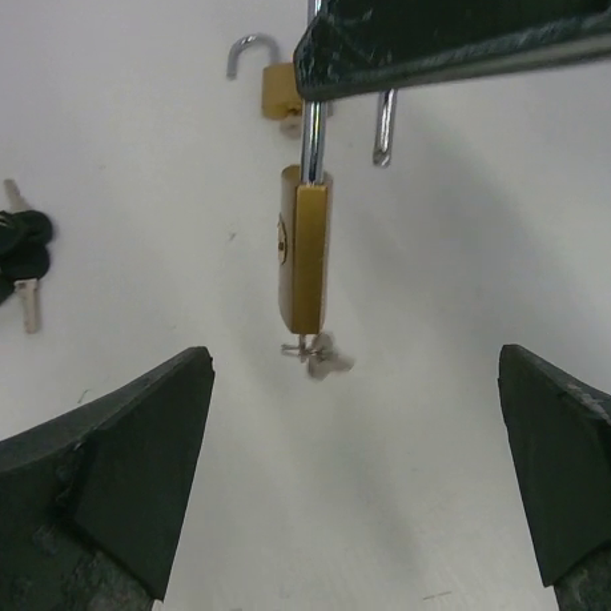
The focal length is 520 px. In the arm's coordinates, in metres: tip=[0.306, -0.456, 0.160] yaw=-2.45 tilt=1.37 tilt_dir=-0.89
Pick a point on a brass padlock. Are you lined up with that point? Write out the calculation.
Brass padlock: pixel (305, 210)
Spot straight below the gripper: (347, 451)
Gap right in the image: about -0.013 m
Gap up in the image: about 0.034 m
Image right, in the arm's axes = (cos(yaw), sin(yaw)) = (cos(-2.45), sin(-2.45)) = (-0.770, -0.638)
Image up, in the arm's axes = (-sin(yaw), cos(yaw)) = (0.638, -0.770)
Move = gap right * image right + gap up * image up = -0.013 * (-0.770, -0.638) + 0.034 * (0.638, -0.770) = (0.032, -0.018) m
New position = tip + move = (0.306, -0.456) + (0.032, -0.018) = (0.338, -0.474) m
Length of the move = sqrt(0.032^2 + (-0.018)^2) = 0.037 m
Lined up (within 0.02 m)? 0.037 >= 0.02, so no
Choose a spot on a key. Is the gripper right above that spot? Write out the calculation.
Key: pixel (27, 265)
Spot straight below the gripper: (347, 451)
Gap right in the image: about -0.190 m
Gap up in the image: about 0.105 m
Image right, in the arm's axes = (cos(yaw), sin(yaw)) = (cos(-2.45), sin(-2.45)) = (-0.770, -0.638)
Image up, in the arm's axes = (-sin(yaw), cos(yaw)) = (0.638, -0.770)
Move = gap right * image right + gap up * image up = -0.190 * (-0.770, -0.638) + 0.105 * (0.638, -0.770) = (0.213, 0.040) m
New position = tip + move = (0.306, -0.456) + (0.213, 0.040) = (0.519, -0.416) m
Length of the move = sqrt(0.213^2 + 0.040^2) = 0.217 m
Lined up (within 0.02 m)? 0.217 >= 0.02, so no
